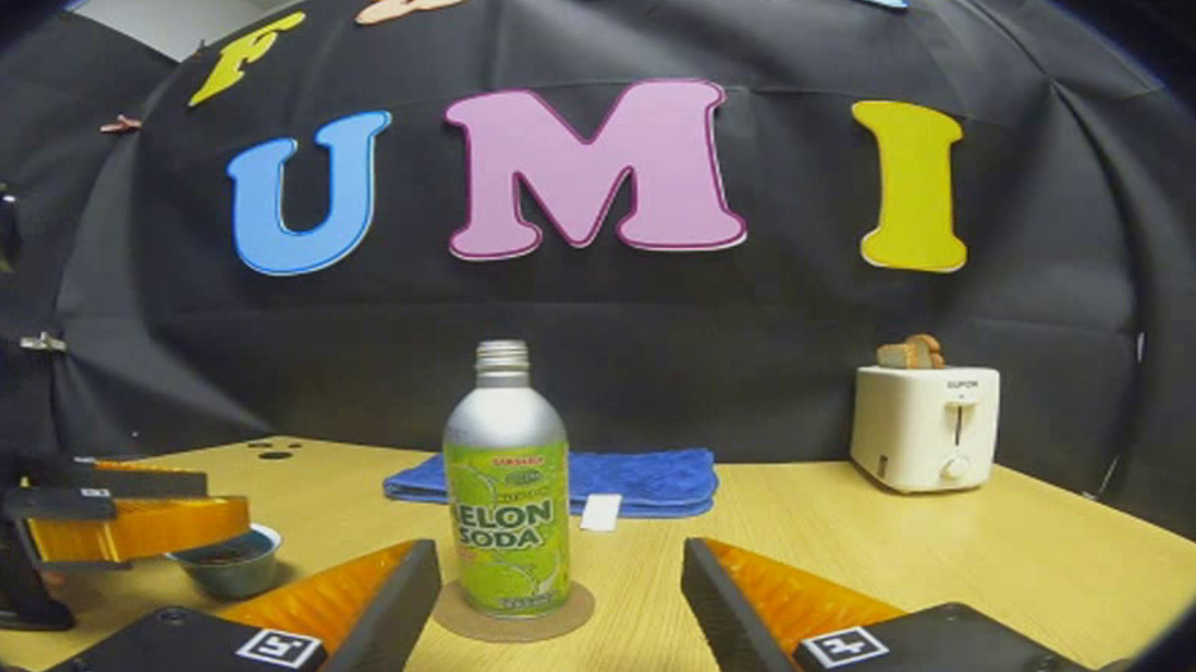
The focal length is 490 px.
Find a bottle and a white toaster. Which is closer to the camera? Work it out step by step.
Bottle: pixel (507, 493), depth ≈ 23.5 cm
White toaster: pixel (925, 424), depth ≈ 37.7 cm
Compare the depths: 23.5 < 37.7
Answer: bottle
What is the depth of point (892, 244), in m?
0.491
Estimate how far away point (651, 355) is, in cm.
59.2
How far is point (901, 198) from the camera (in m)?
0.474
